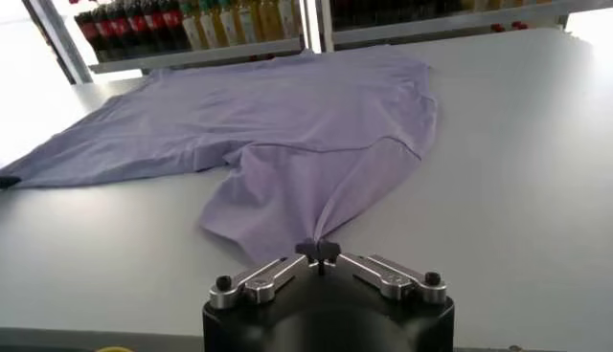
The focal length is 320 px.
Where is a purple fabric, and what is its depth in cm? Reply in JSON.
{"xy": [316, 122], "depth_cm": 40.3}
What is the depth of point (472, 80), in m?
0.442
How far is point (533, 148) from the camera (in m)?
0.305
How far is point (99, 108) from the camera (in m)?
0.572
